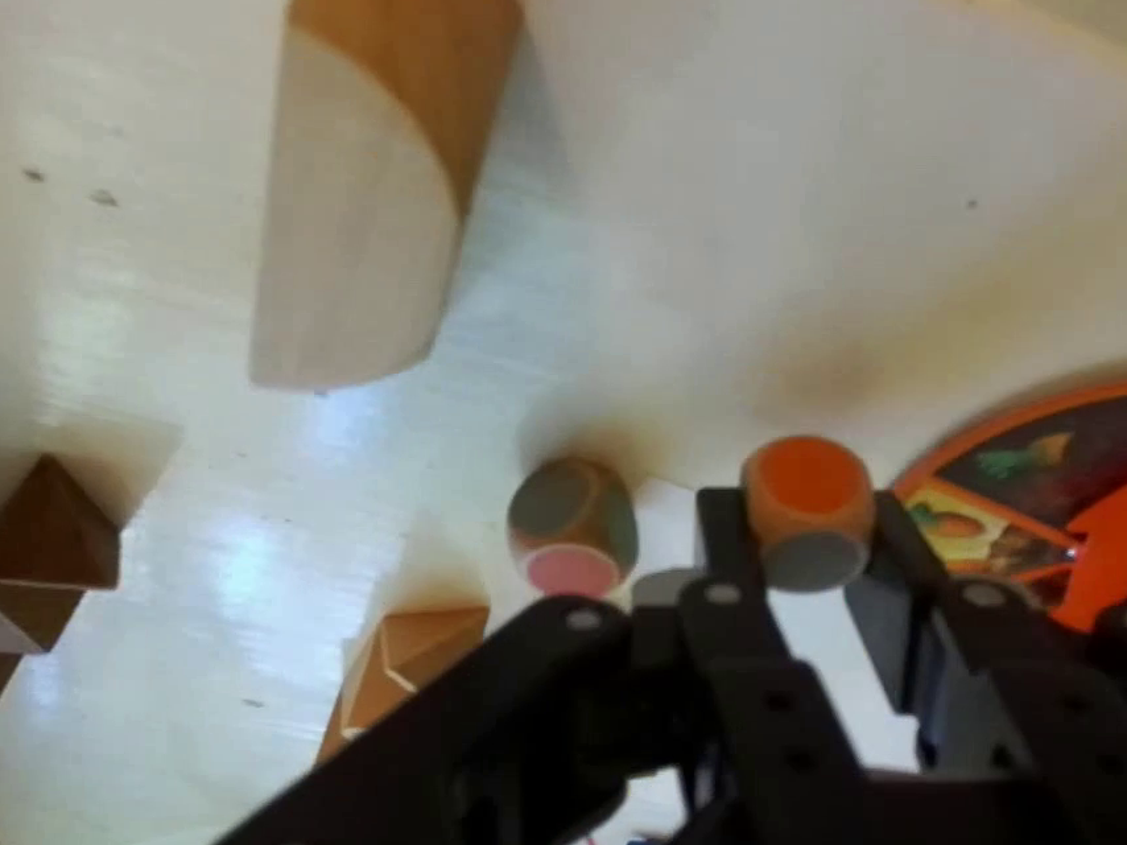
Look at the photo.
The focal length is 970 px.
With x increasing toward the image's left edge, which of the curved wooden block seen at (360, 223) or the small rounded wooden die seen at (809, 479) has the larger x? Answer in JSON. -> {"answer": "the curved wooden block"}
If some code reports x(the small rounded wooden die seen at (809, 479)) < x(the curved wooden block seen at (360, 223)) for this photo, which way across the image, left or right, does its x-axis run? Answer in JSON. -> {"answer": "left"}
